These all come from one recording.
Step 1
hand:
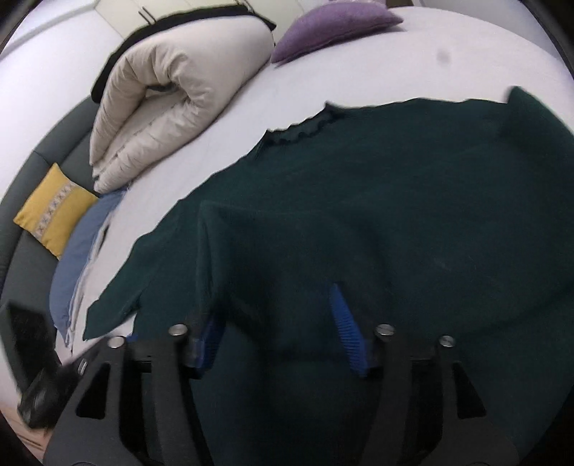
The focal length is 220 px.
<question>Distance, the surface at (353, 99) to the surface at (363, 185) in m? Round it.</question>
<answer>Roughly 0.20 m</answer>
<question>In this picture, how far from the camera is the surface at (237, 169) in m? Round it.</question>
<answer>Roughly 0.29 m</answer>
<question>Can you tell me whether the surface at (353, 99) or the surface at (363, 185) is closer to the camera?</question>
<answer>The surface at (363, 185)</answer>
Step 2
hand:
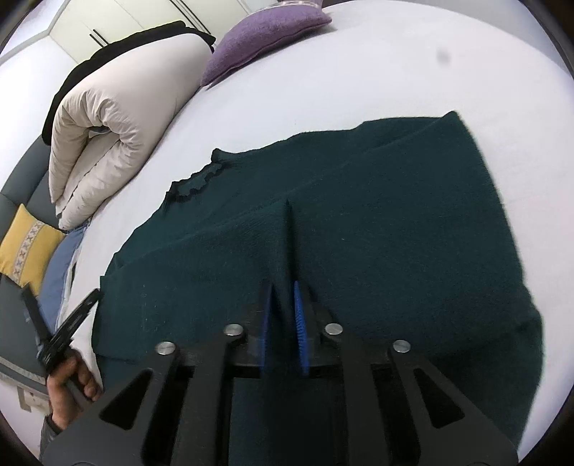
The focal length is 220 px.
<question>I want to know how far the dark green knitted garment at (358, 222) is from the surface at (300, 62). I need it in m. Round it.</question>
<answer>Roughly 0.43 m</answer>
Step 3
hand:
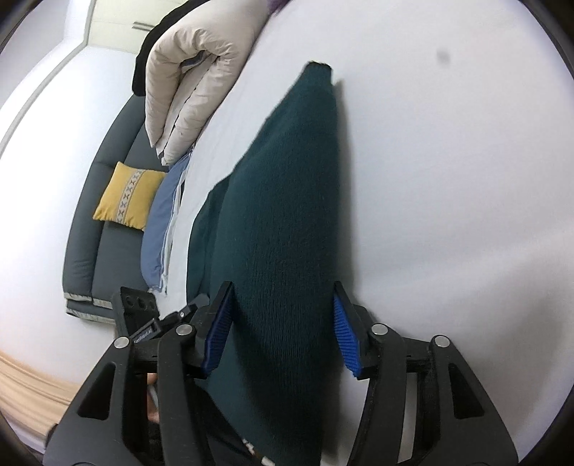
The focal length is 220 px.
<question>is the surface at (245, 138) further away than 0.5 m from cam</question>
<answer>No</answer>
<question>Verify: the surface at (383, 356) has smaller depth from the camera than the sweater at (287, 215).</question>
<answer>Yes</answer>
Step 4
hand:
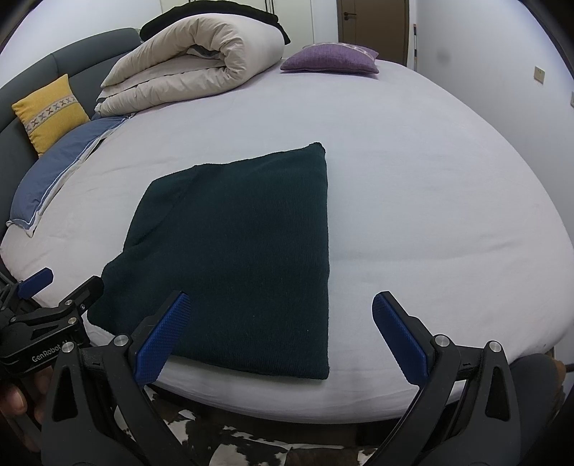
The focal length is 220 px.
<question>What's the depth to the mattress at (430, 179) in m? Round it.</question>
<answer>Roughly 0.26 m</answer>
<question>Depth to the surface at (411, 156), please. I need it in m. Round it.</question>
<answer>Roughly 0.30 m</answer>
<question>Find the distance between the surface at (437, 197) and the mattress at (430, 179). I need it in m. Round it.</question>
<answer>Roughly 0.04 m</answer>
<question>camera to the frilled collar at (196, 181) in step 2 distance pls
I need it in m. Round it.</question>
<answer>Roughly 0.27 m</answer>
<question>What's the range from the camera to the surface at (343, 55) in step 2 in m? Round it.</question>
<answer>Roughly 0.29 m</answer>
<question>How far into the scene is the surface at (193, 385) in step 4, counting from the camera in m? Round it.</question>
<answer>Roughly 0.14 m</answer>
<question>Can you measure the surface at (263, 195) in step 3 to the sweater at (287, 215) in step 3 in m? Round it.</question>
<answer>Roughly 0.02 m</answer>
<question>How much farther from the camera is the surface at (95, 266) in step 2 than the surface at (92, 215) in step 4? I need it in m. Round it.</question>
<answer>0.12 m</answer>
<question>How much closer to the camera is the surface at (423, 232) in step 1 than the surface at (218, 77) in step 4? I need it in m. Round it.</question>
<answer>0.43 m</answer>
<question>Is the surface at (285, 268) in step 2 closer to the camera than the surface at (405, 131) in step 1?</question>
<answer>Yes</answer>
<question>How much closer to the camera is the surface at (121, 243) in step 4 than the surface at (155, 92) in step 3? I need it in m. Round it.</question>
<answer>0.46 m</answer>
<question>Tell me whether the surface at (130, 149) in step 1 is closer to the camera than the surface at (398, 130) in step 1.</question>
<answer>No</answer>
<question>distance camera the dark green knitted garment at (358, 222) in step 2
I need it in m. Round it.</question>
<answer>Roughly 0.13 m</answer>
